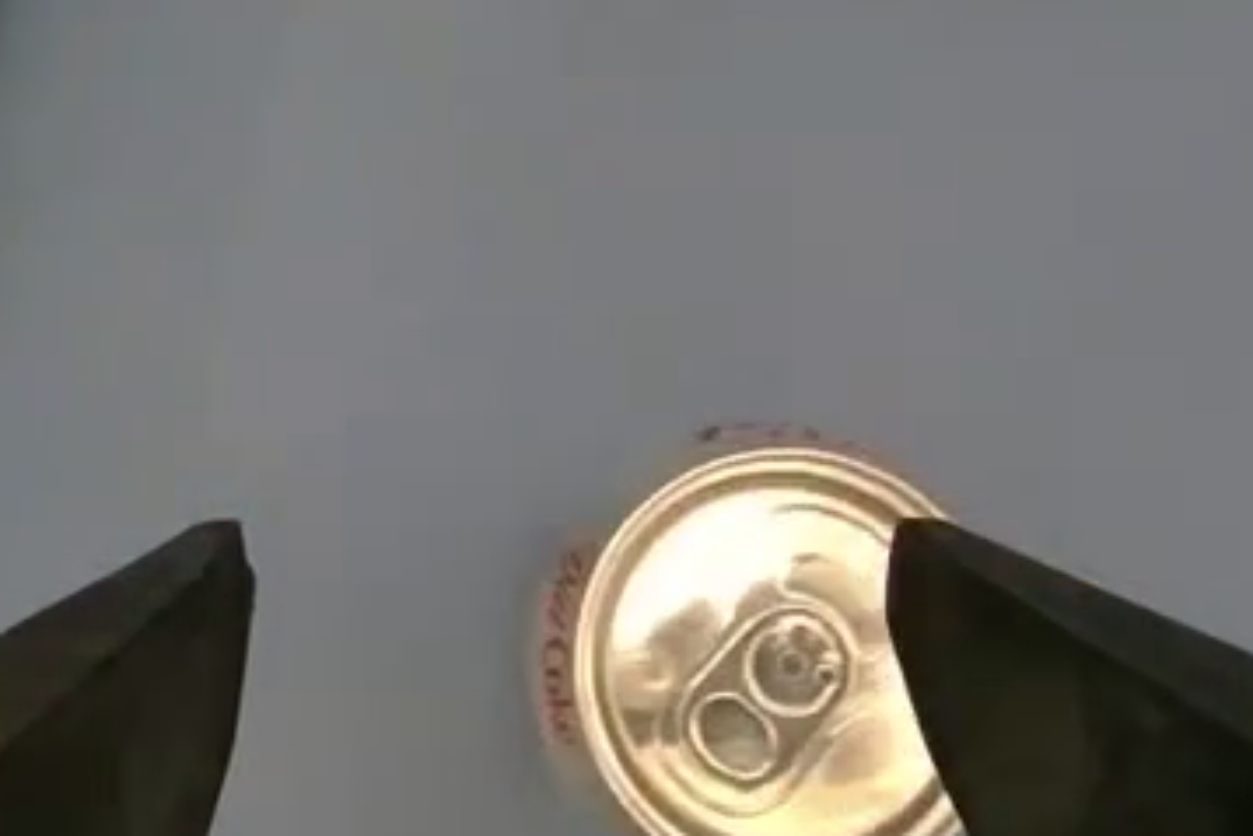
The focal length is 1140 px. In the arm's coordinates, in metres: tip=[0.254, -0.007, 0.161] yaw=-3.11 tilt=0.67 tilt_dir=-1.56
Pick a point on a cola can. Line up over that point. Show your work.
Cola can: at (768, 669)
Spot straight below the gripper: (501, 689)
Offset right in the picture ≈ 0.029 m
Offset up in the picture ≈ -0.006 m
Picture right, in the arm's axes = (cos(yaw), sin(yaw)) = (cos(-3.11), sin(-3.11)) = (-1.000, -0.032)
Picture up, in the arm's axes = (-sin(yaw), cos(yaw)) = (0.032, -1.000)
Move = offset right × picture right + offset up × picture up = 0.029 × (-1.000, -0.032) + (-0.006) × (0.032, -1.000) = (-0.029, 0.005) m
Goal = tip + move = (0.254, -0.007) + (-0.029, 0.005) = (0.225, -0.002) m
Distance to move = √((-0.029)² + 0.005²) = 0.029 m
Lined up to begin with (within 0.02 m)? 0.029 ≥ 0.02, so no
